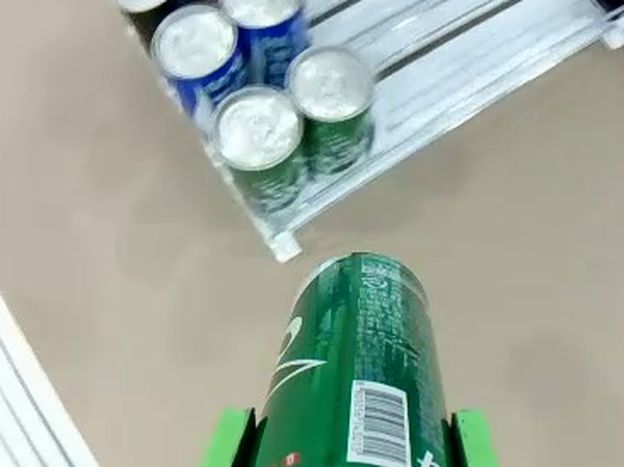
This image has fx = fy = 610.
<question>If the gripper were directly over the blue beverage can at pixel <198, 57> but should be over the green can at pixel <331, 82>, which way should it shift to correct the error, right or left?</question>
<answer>Right.</answer>
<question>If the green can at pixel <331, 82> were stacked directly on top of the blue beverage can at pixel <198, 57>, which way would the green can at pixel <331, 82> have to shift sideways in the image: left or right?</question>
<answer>Left.</answer>
